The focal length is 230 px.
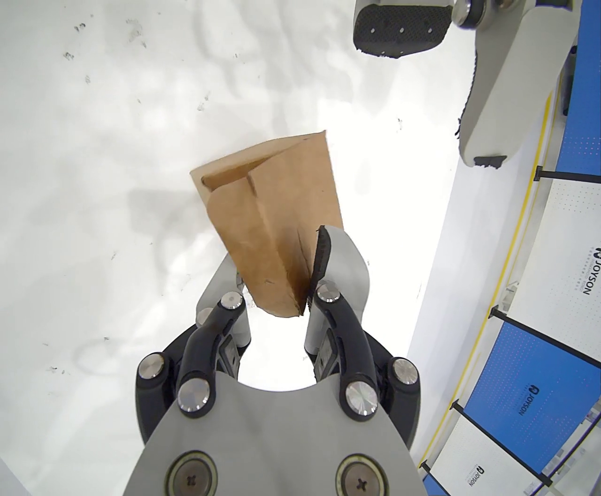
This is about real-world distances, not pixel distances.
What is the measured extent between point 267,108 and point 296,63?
4.9 cm

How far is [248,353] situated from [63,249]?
0.200 meters

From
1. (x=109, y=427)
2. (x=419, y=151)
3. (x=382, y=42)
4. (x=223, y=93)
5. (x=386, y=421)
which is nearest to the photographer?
(x=386, y=421)

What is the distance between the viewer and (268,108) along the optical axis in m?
0.201

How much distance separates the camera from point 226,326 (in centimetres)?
8.2

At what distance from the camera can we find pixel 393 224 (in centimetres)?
30.4

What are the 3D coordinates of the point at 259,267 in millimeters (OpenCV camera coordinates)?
(-12, 11, 101)

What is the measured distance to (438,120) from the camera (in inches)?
11.18

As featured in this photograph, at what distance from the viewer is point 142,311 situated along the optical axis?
20.6cm

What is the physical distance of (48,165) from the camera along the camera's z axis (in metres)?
0.152

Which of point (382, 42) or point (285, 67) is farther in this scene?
point (285, 67)

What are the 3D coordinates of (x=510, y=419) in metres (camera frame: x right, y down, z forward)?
(2.241, 1.760, 2.022)

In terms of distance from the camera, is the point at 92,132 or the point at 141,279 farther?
the point at 141,279

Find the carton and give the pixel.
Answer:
(272,202)

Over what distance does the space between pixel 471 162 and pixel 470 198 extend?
5.741 feet

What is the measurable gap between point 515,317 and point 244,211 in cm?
297.0

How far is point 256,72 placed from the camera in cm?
18.9

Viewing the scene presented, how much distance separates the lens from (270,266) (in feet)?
0.329
